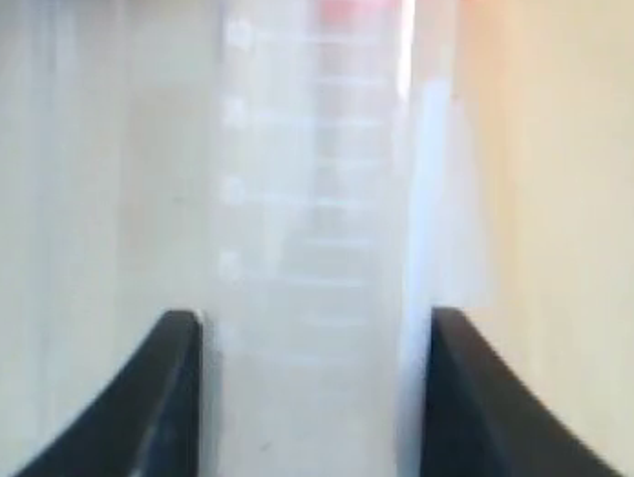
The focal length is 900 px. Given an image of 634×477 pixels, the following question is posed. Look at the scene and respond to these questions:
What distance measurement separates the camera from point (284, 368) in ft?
0.320

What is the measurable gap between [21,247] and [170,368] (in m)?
0.127

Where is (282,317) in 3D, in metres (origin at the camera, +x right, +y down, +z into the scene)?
(-0.004, 0.008, 0.096)

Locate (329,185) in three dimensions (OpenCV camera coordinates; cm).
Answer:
(0.1, -0.5, 9.2)

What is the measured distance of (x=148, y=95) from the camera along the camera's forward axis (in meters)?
0.204

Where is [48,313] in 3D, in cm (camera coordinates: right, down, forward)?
(-6.2, 1.7, 21.1)

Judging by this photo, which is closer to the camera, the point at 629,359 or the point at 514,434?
the point at 514,434

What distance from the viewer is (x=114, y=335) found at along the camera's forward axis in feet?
0.702

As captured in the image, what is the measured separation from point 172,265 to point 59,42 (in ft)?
0.187

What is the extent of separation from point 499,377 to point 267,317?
2.5 cm

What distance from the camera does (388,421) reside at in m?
0.095

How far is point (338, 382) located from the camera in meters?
0.097

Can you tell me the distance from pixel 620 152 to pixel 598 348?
5.0 centimetres

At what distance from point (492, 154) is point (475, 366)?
0.132 meters

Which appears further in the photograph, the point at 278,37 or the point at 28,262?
the point at 28,262

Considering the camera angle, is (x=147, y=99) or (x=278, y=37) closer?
(x=278, y=37)

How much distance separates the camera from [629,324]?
0.232m

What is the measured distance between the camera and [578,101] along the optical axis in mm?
220

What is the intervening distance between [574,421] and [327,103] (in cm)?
16.8

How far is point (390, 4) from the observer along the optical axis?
0.088 meters

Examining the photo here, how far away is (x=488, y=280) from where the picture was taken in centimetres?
22.4
